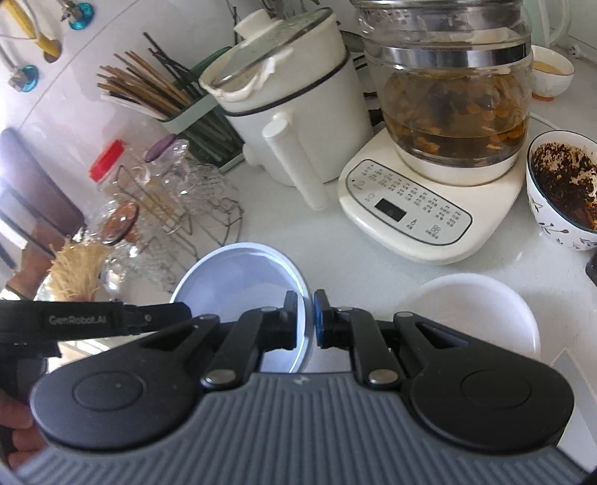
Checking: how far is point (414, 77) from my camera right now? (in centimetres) About 17 cm
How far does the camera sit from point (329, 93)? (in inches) About 10 in
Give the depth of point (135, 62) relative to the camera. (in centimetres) About 33 cm
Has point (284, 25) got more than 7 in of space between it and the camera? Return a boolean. True
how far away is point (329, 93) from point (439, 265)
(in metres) About 0.20 m
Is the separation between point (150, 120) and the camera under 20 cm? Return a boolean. False
